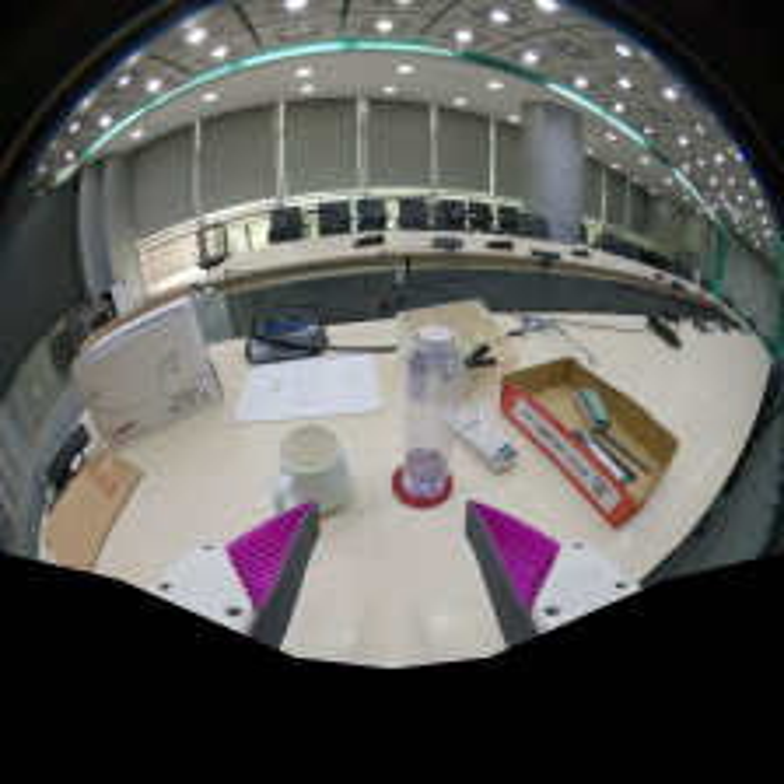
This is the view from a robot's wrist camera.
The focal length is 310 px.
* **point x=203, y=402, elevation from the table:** 2.2 cm
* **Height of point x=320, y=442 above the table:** 7.7 cm
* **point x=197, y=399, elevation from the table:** 3.5 cm
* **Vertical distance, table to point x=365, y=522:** 0.0 cm
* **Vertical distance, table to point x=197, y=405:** 2.2 cm
